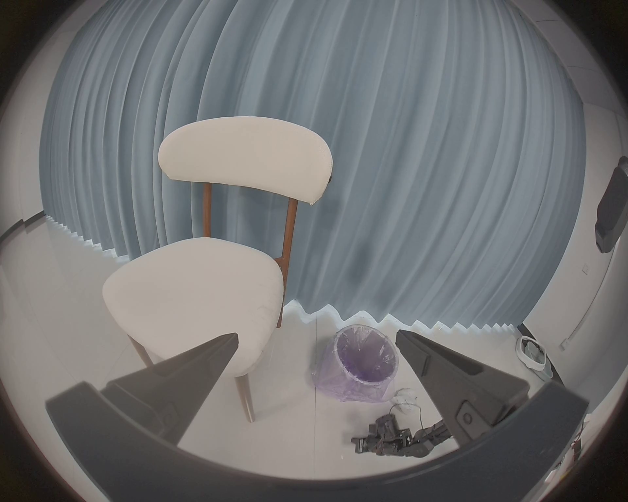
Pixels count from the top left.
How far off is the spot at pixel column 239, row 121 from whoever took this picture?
36.9 centimetres
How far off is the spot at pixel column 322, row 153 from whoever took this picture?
34.0 centimetres
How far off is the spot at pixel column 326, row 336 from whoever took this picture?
78.6 centimetres
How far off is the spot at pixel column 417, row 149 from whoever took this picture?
49.8 centimetres
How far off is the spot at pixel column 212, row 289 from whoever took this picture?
31.7 centimetres
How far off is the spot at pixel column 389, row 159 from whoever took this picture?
56.0 centimetres
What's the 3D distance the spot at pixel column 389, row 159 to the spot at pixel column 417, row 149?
11.6 centimetres
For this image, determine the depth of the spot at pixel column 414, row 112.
46.0 centimetres
